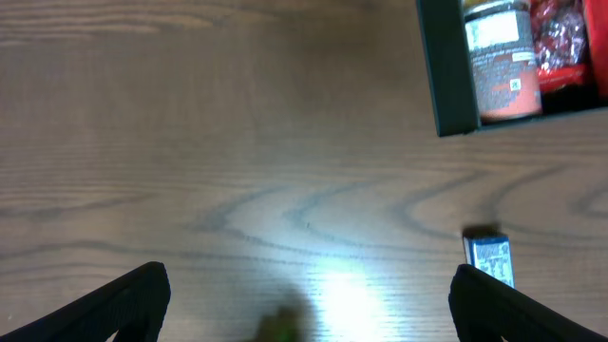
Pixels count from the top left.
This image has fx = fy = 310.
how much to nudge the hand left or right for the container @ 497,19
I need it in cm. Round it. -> right: 16
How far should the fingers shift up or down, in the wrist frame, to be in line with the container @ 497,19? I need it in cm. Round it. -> up: 7
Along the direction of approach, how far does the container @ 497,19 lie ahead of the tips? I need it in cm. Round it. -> 21
